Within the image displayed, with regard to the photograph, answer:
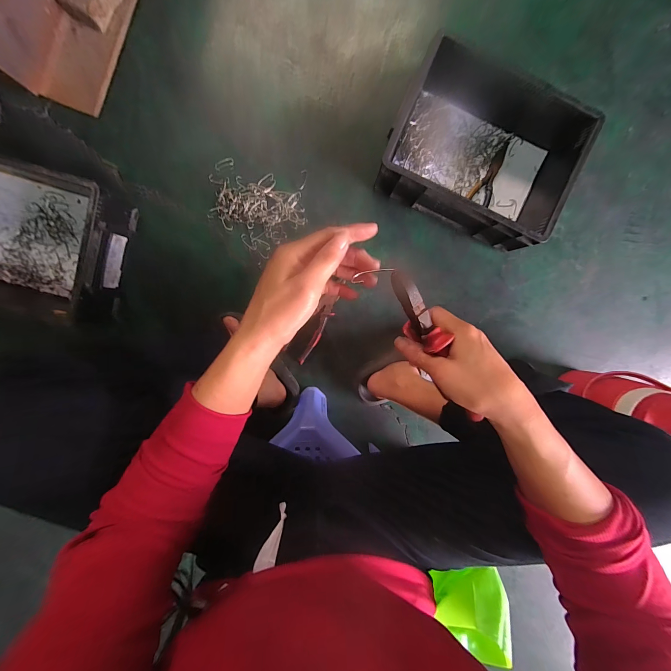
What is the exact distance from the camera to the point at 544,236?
20.65 inches

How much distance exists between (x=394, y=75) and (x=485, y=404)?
2.313 ft

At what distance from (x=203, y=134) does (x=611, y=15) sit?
0.870 meters

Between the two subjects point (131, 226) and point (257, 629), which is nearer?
point (257, 629)

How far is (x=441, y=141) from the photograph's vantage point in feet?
1.993

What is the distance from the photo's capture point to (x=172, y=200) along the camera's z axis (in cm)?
60.0

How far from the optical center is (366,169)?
0.617 metres

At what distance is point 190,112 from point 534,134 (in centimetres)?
72.6

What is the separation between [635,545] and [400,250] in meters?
0.563

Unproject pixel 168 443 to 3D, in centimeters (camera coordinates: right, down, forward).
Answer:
(-13.8, 9.0, 23.8)

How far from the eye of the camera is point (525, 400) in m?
0.226

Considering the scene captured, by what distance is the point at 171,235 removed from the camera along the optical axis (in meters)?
0.600

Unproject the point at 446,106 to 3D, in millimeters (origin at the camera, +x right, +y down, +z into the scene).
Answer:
(232, -478, 599)

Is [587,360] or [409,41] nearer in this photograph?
[409,41]

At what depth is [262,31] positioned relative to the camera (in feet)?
1.869

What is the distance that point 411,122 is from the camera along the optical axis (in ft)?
1.924

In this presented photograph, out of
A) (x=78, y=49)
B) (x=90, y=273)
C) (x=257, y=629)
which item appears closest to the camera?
(x=257, y=629)

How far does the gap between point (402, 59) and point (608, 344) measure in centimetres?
78.4

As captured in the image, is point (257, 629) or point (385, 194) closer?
point (257, 629)

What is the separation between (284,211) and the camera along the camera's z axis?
1.994ft

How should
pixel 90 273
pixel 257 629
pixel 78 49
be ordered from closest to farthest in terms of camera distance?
pixel 257 629 → pixel 90 273 → pixel 78 49

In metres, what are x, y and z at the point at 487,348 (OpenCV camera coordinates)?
(0.128, 0.011, 0.243)

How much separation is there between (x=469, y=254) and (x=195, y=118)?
0.652 metres
